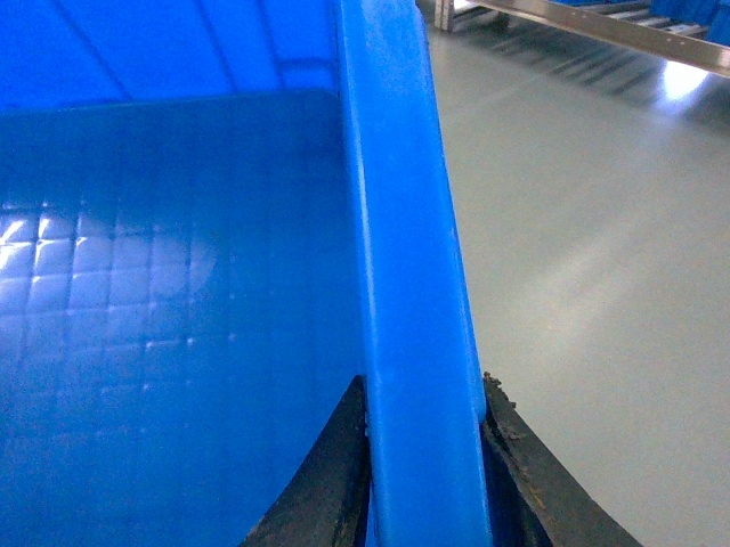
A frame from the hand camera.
Operator: Give the depth of pixel [319, 372] relative to the camera. In centimeters, please. Tell me briefly.
Robot: Looks like 21.9 cm.
Operator: How far is pixel [78, 335] from me, looking through this camera in centimeters? Answer in a sentence.
Robot: It's about 23.0 cm away.
Operator: Give the depth of pixel [402, 479] relative to the camera. In centimeters, please. Answer in a sentence.
Robot: I'd say 6.7 cm.
Operator: Depth of pixel [148, 442] from the viewer in centimeters? Tell me briefly.
Robot: 21.2 cm from the camera.
Operator: What distance separates pixel [108, 450] from the camera in centimeters? Answer in a sentence.
Robot: The camera is 21.1 cm from pixel [108, 450].
Operator: what depth is pixel [41, 30] at
In centimeters, please. Answer in a sentence.
Robot: It's roughly 21.9 cm from the lens.
Operator: Tell me the distance from the camera to pixel [72, 437]. In centimeters, please. Tell me briefly.
Robot: Estimated at 21.3 cm.
